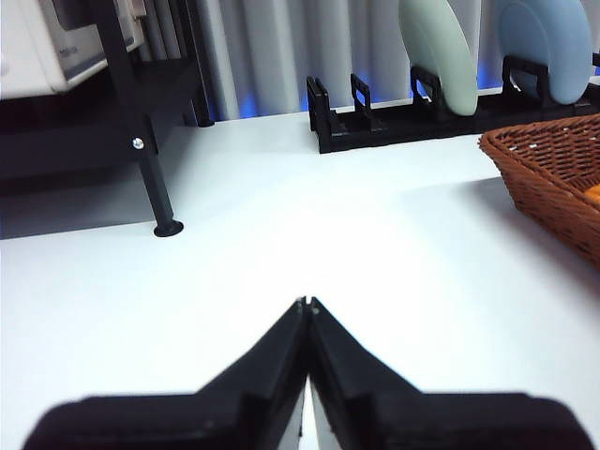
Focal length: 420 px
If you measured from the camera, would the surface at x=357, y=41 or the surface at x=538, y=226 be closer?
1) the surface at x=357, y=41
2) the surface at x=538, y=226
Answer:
2
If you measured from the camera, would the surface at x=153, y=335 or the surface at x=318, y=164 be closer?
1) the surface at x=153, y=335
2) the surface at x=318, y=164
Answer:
1
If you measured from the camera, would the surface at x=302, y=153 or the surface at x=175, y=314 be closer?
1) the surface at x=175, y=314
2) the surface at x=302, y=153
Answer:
1
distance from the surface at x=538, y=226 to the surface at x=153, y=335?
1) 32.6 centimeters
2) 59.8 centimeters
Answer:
1
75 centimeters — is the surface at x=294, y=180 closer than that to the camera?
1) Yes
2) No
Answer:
1
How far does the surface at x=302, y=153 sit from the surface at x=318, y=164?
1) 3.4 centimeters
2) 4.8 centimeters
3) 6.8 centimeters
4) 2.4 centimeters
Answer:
2
